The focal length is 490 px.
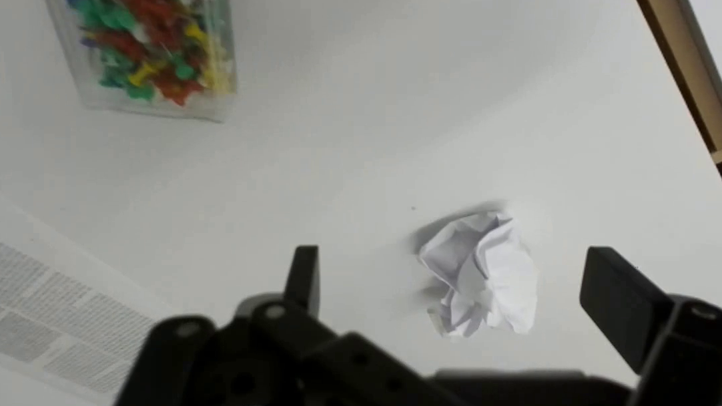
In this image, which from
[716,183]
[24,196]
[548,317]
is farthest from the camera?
[548,317]

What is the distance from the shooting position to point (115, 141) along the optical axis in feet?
0.914

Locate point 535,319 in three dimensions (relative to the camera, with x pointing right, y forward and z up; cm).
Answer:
(13.1, 36.9, -8.8)

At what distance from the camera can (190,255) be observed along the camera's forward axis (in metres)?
0.343

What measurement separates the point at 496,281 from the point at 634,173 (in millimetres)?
107

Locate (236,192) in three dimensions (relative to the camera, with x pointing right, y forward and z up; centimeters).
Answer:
(-7.6, 29.9, 0.6)

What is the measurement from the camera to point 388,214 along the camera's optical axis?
11.89 inches

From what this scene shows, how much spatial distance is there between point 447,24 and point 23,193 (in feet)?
0.921

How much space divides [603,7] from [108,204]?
298 mm

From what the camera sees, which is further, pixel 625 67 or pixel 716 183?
pixel 716 183

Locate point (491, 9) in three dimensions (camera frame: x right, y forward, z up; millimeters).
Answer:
(56, 213, 84)

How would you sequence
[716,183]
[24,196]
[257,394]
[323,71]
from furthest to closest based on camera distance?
[24,196], [716,183], [323,71], [257,394]

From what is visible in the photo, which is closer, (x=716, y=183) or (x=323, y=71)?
(x=323, y=71)

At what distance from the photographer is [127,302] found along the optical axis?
1.252 feet

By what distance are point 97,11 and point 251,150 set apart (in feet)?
0.327

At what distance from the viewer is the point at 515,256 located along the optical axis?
314 mm

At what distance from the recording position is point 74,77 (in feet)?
0.800

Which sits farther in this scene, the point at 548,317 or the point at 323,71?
the point at 548,317

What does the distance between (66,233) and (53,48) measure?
0.474 feet

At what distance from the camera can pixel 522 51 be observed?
8.88 inches

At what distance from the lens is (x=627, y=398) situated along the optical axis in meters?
0.087

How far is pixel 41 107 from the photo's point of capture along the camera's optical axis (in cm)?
26.5

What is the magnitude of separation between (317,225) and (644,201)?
0.193 m
